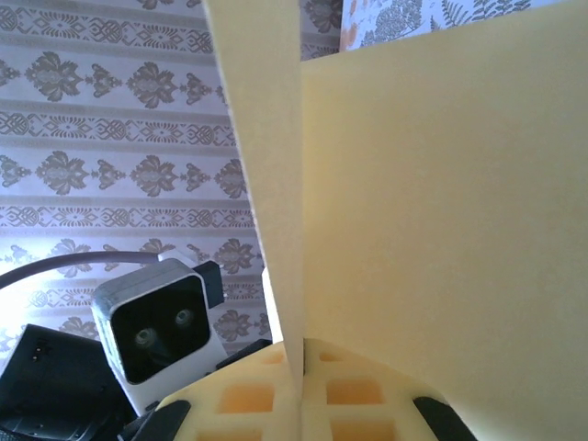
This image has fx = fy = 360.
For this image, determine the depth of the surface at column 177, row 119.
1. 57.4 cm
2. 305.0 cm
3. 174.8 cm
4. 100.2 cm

1

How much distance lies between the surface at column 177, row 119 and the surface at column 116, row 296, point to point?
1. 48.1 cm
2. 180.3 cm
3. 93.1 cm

1

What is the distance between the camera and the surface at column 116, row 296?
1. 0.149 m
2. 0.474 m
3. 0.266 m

1

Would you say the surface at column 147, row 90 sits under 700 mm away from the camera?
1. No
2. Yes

2

